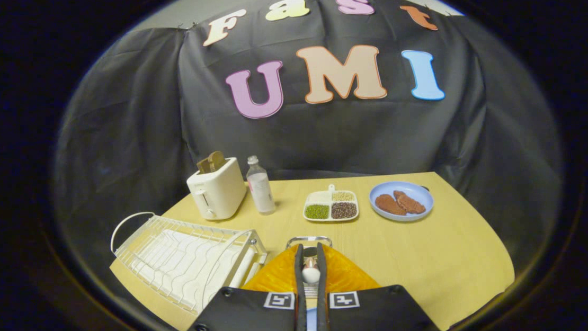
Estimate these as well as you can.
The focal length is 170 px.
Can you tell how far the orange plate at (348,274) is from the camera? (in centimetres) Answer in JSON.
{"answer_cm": 8.2}

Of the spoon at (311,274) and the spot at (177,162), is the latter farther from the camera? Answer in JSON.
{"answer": true}

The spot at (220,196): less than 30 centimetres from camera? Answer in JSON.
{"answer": false}

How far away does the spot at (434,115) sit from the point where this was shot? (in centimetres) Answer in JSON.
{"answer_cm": 54.8}

